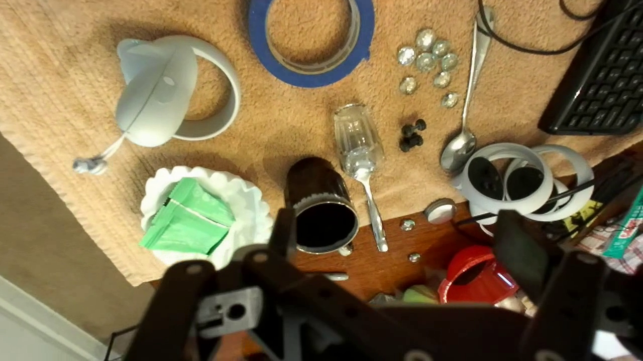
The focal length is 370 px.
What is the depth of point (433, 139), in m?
0.433
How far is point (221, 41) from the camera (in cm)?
32.4
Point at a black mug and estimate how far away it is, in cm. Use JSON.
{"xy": [315, 192], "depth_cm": 35.9}
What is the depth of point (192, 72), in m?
0.292
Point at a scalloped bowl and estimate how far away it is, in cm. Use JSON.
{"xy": [246, 196], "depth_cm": 39.0}
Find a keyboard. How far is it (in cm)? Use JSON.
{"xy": [595, 107], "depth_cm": 41.8}
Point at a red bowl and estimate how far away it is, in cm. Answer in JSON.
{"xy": [478, 282], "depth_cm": 60.8}
